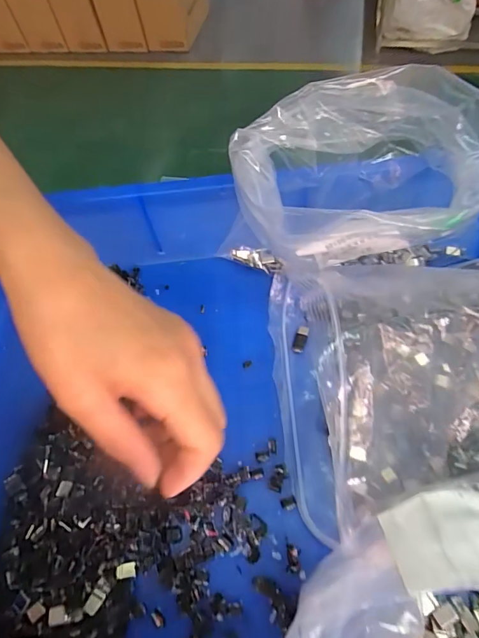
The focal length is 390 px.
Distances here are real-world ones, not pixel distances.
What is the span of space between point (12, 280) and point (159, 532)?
162 mm

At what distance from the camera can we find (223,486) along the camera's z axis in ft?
0.797

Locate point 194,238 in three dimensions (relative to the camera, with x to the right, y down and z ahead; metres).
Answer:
(-0.037, -0.069, 0.331)

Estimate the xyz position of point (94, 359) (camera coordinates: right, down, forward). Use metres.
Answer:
(-0.061, 0.017, 0.168)

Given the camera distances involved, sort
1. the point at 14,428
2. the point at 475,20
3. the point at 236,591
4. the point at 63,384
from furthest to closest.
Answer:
the point at 475,20, the point at 14,428, the point at 236,591, the point at 63,384

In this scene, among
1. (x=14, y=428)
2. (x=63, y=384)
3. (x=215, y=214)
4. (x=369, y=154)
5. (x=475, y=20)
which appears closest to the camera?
(x=63, y=384)

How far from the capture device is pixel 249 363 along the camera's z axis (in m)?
0.285

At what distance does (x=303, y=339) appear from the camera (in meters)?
0.288

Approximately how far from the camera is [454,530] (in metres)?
0.164

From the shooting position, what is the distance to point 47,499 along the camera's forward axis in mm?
226

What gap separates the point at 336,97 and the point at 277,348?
17.5 cm

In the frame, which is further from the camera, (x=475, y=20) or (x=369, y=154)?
(x=475, y=20)

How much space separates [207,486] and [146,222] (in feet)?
0.663

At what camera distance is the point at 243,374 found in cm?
28.5

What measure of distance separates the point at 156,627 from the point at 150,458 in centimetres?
9.7

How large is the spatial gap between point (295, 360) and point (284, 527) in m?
0.108

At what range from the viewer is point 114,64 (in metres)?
2.347

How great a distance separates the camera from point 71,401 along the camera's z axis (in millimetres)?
174

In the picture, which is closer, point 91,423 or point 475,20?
point 91,423

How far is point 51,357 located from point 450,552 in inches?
7.27

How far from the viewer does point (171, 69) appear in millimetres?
2220

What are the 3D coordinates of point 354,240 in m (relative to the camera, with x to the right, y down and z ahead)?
(0.071, -0.049, 0.235)

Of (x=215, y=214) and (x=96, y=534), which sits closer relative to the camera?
(x=96, y=534)
